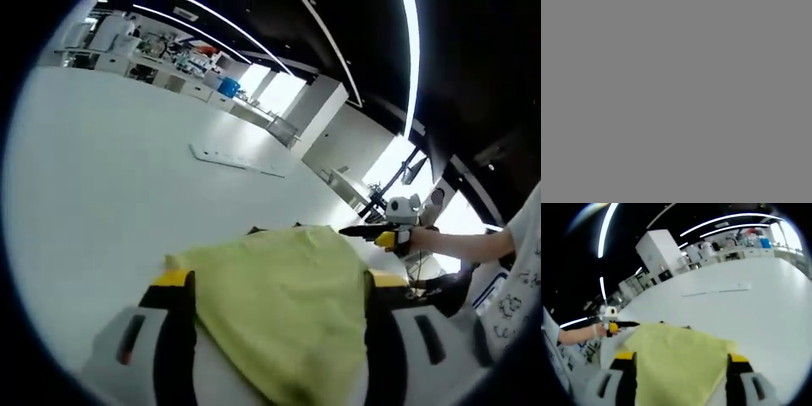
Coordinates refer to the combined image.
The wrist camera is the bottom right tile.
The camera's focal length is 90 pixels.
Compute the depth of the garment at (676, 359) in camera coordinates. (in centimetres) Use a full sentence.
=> The distance between the lens and the garment at (676, 359) is 15.9 cm.
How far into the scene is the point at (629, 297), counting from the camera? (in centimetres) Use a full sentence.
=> In camera coordinates, the point at (629, 297) has a depth of 534.5 cm.
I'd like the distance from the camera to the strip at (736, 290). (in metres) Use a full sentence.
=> The strip at (736, 290) sits 0.255 m from the camera.
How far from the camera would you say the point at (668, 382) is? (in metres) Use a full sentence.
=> Along the camera's viewing axis, the point at (668, 382) is 0.126 m out.
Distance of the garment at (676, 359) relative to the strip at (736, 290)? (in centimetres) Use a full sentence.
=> Measured point to point, the strip at (736, 290) and the garment at (676, 359) are 27.6 cm apart.
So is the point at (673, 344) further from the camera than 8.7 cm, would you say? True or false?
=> true
